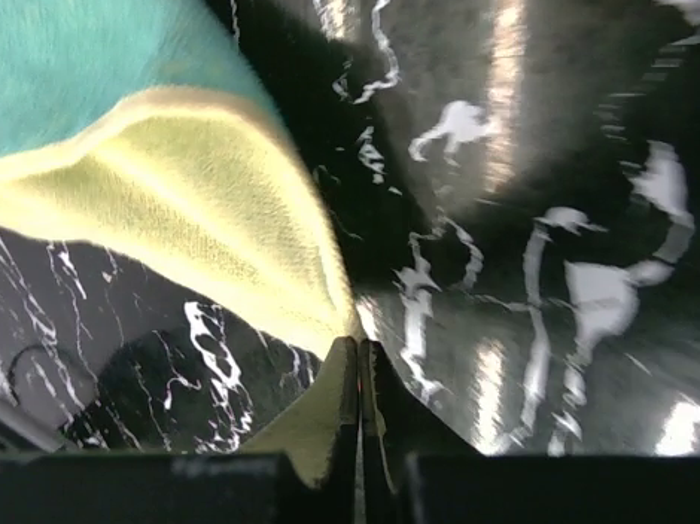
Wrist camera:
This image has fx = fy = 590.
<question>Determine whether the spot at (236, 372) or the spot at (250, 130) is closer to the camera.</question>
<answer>the spot at (250, 130)</answer>
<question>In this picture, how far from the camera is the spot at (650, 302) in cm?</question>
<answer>approximately 12.0 centimeters</answer>
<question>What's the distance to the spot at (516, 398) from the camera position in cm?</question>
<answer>approximately 15.5 centimeters</answer>
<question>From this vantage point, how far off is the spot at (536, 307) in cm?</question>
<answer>approximately 13.7 centimeters</answer>
